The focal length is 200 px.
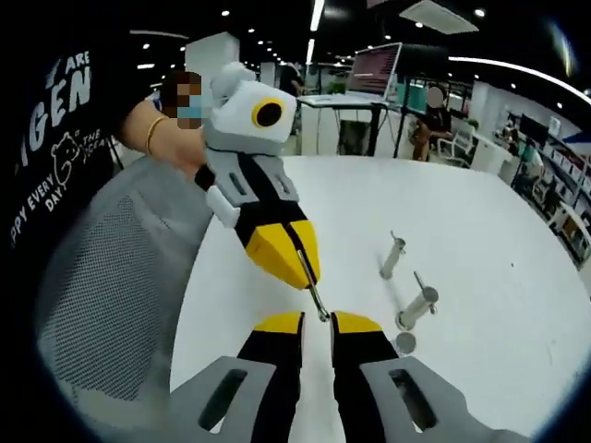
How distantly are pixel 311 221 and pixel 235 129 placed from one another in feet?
0.71

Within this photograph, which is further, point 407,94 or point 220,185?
point 407,94

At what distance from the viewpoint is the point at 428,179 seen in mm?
476

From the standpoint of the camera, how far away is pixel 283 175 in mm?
177

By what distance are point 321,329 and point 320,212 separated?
0.679 feet

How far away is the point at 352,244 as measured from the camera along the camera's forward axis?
28.8cm

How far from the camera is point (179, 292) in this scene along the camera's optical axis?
0.23 metres

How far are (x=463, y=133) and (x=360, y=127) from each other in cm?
232.4

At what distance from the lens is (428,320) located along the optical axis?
0.18 m

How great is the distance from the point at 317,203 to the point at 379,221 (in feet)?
0.39

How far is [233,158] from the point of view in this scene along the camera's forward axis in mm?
149

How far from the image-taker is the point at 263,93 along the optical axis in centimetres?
12.4

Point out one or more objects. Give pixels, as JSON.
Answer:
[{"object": "thin cotter pin", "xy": [313, 286]}]

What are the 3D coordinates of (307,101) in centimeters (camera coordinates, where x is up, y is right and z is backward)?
(40.4, 0.0, -54.2)

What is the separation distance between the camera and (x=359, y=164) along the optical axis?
519 millimetres

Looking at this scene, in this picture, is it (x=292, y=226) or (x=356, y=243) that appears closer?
(x=292, y=226)

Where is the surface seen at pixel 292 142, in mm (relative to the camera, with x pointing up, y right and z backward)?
(1316, -248, -2904)
